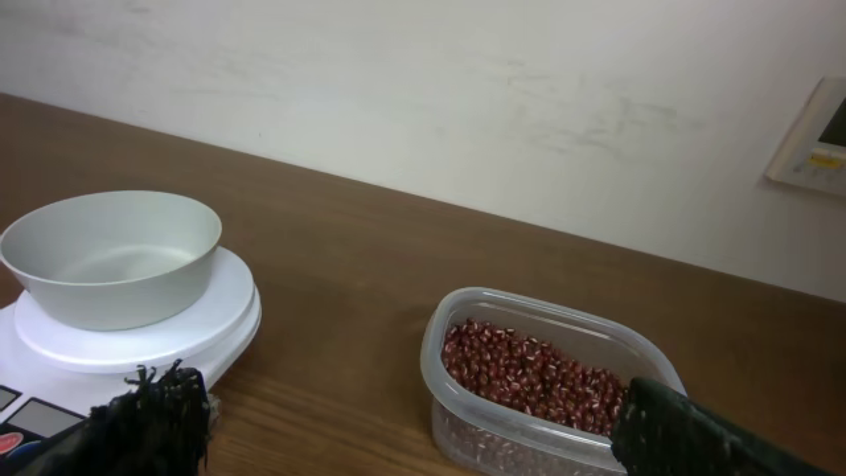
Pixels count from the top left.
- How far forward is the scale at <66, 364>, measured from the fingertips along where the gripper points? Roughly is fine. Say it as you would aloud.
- Twelve centimetres
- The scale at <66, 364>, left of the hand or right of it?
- Left
